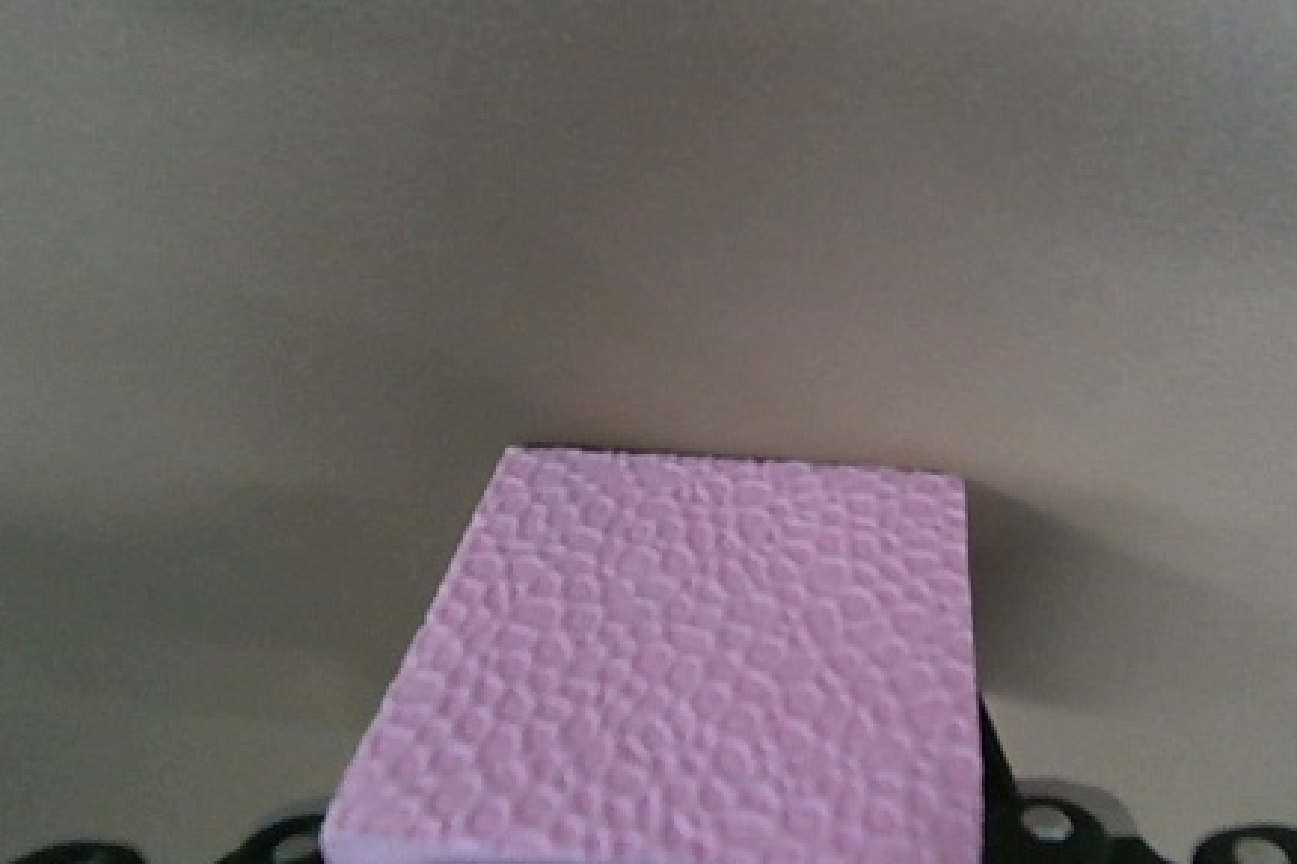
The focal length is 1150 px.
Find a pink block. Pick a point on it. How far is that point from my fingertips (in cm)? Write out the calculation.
Where the fingertips would meet: pixel (718, 711), depth ≈ 16.4 cm
Pink block: pixel (684, 690), depth ≈ 11.3 cm
Ahead = object depth - fingertip depth = 11.3 - 16.4 = -5.1 cm
Right of the fingertips ≈ 0.0 cm
Down from the fingertips ≈ -2.1 cm
Distance = sqrt(ahead^2 + right^2 + down^2) = sqrt((-5.1)^2 + 0.0^2 + (-2.1)^2) = 5.5 cm
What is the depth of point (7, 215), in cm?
14.2
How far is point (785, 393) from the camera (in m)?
0.14
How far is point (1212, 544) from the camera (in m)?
0.14
